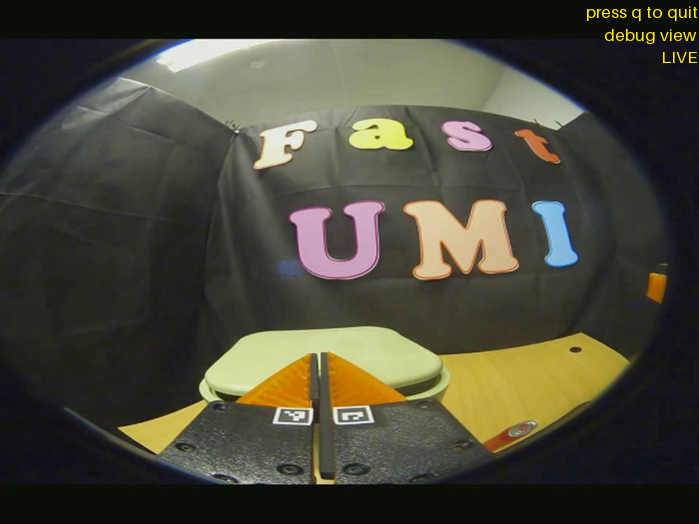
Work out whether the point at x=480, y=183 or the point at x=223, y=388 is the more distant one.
The more distant is the point at x=480, y=183.

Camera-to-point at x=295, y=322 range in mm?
About 775 millimeters from the camera.

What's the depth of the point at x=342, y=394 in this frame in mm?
Maybe 92 millimeters.

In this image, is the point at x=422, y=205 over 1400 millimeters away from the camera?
No

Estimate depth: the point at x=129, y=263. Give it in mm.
It's 411 millimeters away.

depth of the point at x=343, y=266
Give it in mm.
Maybe 720 millimeters.

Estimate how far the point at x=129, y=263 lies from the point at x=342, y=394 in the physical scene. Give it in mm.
Around 680 millimeters.

